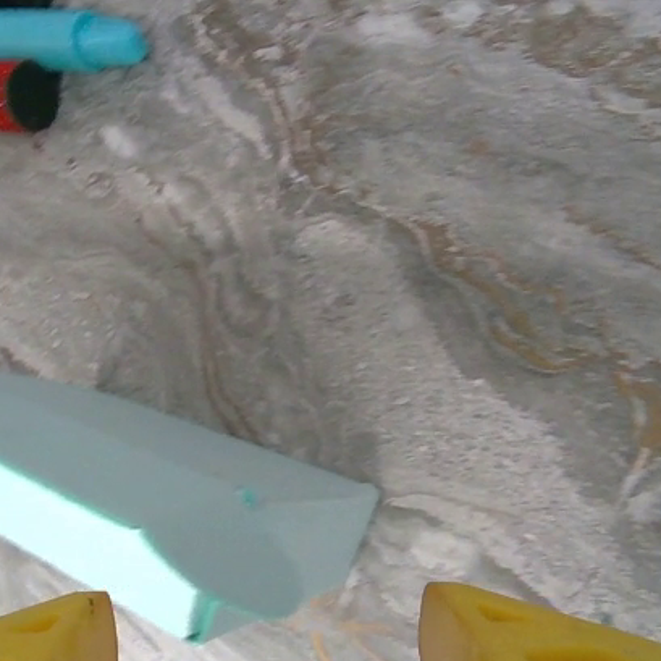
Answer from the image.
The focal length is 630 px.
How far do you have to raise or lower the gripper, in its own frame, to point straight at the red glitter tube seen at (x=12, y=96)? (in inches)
2.6 up
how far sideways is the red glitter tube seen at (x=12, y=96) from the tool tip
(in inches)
5.5 left
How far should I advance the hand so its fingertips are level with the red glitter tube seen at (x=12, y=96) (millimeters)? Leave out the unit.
320
